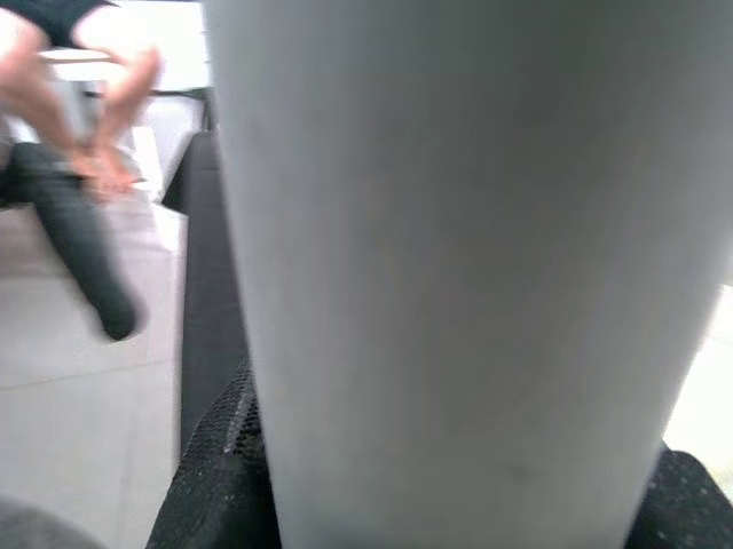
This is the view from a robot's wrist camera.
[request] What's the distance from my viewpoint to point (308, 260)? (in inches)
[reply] Around 2.1 in.
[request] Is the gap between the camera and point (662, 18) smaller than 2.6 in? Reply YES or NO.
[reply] YES
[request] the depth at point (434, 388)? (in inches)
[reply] Roughly 2.1 in.
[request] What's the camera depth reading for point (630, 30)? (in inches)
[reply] I'd say 1.7 in.
